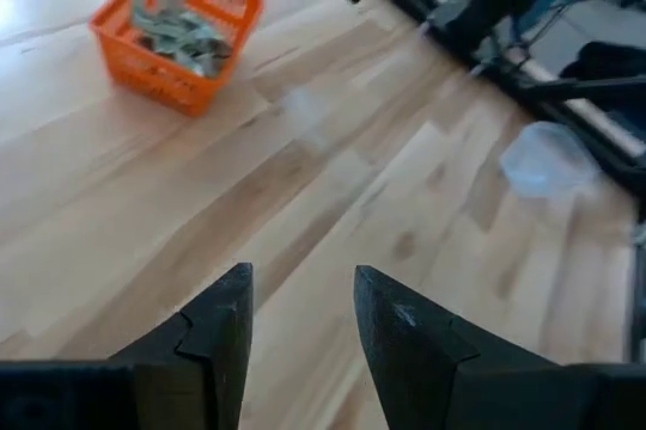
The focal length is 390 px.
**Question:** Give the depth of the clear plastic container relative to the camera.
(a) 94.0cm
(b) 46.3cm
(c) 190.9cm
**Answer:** b

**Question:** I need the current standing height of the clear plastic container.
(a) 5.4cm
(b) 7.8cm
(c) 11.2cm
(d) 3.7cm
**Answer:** a

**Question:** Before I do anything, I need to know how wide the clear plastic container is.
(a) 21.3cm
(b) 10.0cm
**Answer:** b

